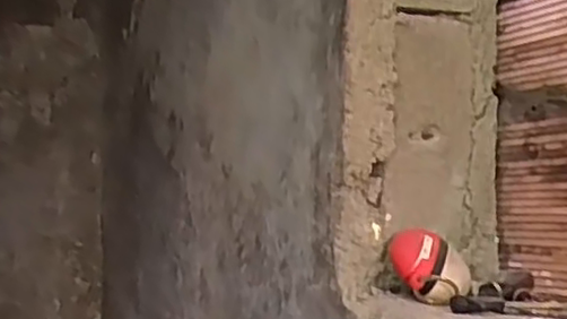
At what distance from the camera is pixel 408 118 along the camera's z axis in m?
0.57

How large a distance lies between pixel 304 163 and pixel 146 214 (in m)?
0.57

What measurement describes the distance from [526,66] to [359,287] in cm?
20.8

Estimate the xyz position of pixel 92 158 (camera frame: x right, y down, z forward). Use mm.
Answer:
(-355, -1, 1441)

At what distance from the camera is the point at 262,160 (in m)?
0.69

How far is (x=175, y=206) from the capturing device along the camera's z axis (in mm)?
942

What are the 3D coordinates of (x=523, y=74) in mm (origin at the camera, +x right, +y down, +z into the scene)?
(180, -64, 586)

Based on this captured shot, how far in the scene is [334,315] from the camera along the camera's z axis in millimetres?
553

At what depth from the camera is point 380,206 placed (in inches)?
22.30

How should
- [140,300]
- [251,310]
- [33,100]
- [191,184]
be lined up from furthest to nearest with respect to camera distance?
1. [33,100]
2. [140,300]
3. [191,184]
4. [251,310]

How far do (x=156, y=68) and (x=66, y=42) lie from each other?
1.375 feet

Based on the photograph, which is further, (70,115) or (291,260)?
(70,115)

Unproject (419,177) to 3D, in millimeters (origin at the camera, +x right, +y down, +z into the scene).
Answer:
(101, 13, 579)

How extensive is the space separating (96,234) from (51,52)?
344mm

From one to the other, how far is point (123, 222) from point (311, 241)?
0.74 metres

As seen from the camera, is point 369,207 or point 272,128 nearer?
point 369,207

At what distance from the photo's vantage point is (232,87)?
0.77 meters

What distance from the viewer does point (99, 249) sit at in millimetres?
1445

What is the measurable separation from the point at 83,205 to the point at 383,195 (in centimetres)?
98.4

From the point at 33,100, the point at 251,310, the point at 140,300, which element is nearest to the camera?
the point at 251,310

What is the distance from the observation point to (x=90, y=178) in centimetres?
144.6

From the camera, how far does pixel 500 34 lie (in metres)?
0.60

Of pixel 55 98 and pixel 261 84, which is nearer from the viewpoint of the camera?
pixel 261 84
